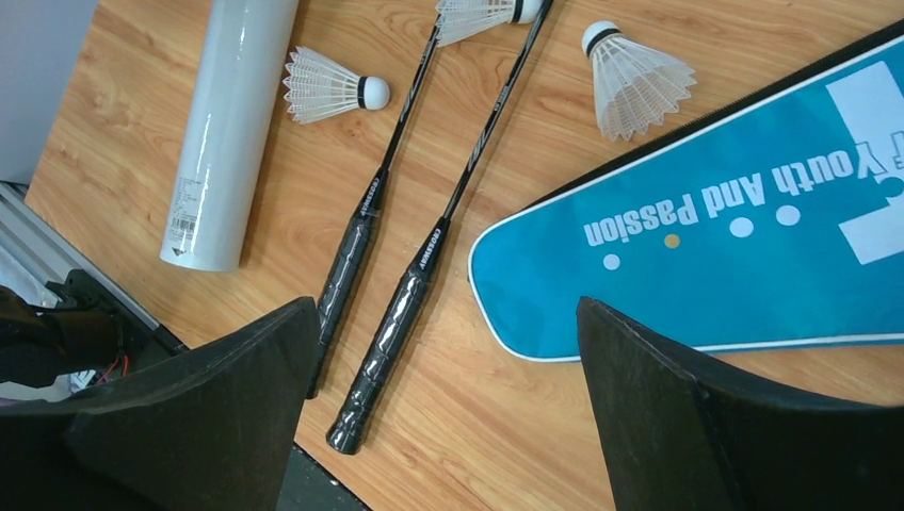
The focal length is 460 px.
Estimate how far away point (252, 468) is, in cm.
9.9
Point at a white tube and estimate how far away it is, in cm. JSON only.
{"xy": [249, 23], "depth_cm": 38.4}
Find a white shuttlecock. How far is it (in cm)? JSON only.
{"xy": [642, 79], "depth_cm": 27.2}
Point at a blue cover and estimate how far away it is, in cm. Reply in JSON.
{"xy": [732, 238], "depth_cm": 27.5}
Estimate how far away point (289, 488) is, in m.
0.408
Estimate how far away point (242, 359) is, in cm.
9.4
